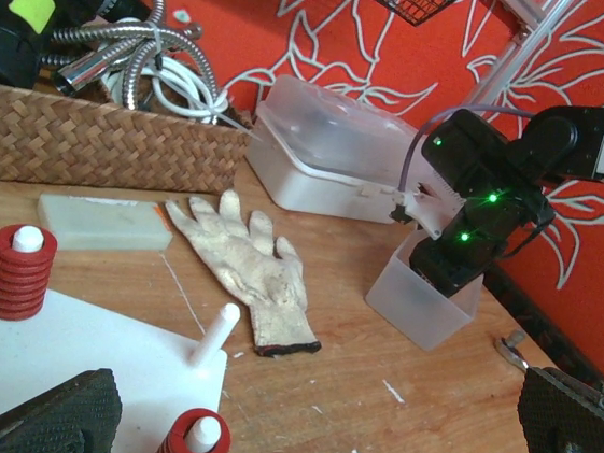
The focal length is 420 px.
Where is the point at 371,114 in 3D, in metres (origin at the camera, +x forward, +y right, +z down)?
(0.622, 0.103, -0.165)

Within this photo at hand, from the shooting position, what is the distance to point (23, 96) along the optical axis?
314 mm

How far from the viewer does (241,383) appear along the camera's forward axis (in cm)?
31.5

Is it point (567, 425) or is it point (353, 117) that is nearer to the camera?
point (567, 425)

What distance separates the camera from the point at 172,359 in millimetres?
283

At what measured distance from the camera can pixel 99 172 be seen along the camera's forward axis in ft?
1.26

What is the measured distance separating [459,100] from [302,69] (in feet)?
1.22

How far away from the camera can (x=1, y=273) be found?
0.754 ft

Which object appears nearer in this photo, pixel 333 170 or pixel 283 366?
pixel 283 366

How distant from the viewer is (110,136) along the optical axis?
368 mm

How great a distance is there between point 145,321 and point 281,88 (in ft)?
1.21

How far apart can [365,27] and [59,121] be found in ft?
1.57

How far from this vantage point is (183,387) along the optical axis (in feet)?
0.89

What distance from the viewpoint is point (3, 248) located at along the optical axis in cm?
22.6

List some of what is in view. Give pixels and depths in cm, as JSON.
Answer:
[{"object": "white peg board", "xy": [93, 355], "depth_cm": 25.8}, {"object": "pale glove", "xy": [249, 269], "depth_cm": 41.0}]

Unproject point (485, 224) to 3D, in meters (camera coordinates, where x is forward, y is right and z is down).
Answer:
(0.407, 0.180, -0.002)

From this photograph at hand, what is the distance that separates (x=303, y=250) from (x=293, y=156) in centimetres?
11.6

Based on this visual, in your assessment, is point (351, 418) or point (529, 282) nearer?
point (351, 418)
